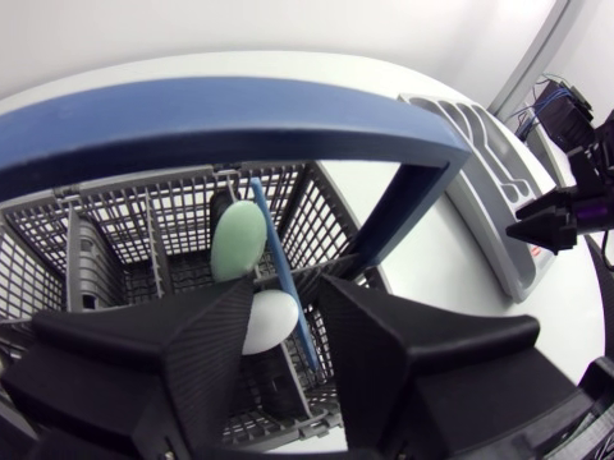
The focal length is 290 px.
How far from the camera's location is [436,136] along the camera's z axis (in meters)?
0.068

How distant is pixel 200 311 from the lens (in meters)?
0.060

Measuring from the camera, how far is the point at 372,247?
14.1 centimetres

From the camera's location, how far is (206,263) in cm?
23.5

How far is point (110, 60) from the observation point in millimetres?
359

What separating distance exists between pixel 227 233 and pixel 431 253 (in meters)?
0.294

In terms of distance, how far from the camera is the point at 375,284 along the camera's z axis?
15.9 cm

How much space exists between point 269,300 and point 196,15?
497mm

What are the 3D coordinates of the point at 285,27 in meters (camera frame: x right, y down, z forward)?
(-0.035, -0.399, 0.471)

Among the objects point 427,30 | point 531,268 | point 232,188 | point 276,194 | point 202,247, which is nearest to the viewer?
point 232,188

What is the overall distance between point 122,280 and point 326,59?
55.1 centimetres

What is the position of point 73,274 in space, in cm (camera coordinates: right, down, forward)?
(-12.0, 2.6, 11.4)

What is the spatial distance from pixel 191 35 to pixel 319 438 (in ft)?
1.972

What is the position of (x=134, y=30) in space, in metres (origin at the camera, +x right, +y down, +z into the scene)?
(-0.286, -0.335, 0.337)

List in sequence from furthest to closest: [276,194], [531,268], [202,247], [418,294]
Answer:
[531,268] → [418,294] → [202,247] → [276,194]

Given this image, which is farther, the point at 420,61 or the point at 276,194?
the point at 420,61

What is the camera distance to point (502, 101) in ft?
2.147

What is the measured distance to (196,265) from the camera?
0.230 meters

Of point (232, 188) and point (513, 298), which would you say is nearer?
point (232, 188)

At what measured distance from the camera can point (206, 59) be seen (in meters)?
0.419

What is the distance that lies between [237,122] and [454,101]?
573 millimetres

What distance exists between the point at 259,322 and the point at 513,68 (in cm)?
141.5

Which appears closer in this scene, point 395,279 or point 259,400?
point 259,400
